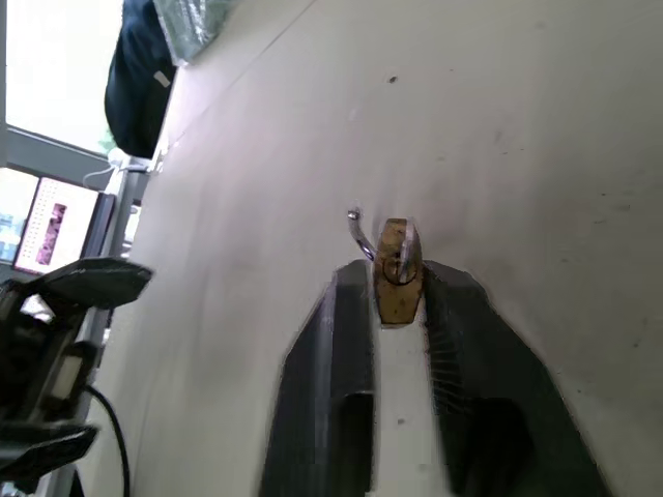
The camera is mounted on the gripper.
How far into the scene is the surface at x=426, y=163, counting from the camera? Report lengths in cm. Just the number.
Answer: 14.3
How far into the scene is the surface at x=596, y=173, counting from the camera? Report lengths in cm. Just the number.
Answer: 9.6
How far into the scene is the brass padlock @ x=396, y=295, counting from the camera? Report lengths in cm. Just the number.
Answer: 9.2
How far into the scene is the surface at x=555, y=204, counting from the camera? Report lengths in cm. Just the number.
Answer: 10.2
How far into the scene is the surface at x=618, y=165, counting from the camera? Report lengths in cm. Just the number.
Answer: 9.2
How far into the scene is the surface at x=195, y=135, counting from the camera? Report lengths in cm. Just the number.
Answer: 43.1
